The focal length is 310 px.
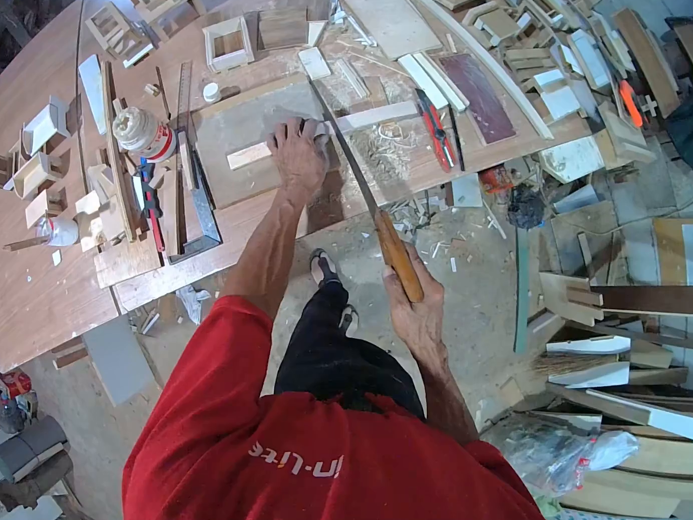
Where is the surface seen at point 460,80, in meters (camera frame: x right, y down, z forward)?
(0.246, -0.370, 0.531)

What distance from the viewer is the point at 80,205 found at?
495 mm

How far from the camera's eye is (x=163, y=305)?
48.71 inches

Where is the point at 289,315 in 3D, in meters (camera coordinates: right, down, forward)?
(-0.243, 0.238, 1.295)

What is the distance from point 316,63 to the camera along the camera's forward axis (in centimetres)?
52.6

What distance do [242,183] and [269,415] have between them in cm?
39.4

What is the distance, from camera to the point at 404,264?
0.39 m

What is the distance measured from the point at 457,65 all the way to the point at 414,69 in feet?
0.34

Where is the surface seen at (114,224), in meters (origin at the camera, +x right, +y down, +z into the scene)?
(-0.457, -0.076, 0.484)

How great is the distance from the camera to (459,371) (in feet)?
4.47

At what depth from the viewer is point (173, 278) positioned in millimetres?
519

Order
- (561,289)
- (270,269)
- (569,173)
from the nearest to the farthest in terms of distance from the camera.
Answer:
(270,269)
(569,173)
(561,289)

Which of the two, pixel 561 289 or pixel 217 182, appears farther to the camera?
pixel 561 289

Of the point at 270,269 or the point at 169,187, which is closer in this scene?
the point at 270,269

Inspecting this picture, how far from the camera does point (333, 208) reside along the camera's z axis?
1.769 ft

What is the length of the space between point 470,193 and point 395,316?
108.0 cm

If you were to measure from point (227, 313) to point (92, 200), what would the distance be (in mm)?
518

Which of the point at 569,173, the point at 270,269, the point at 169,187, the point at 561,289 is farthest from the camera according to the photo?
the point at 561,289

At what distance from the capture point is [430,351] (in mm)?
374

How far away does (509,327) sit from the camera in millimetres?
1390

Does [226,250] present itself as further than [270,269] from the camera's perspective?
Yes

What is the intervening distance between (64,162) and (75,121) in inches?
4.67

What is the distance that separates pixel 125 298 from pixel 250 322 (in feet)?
1.34
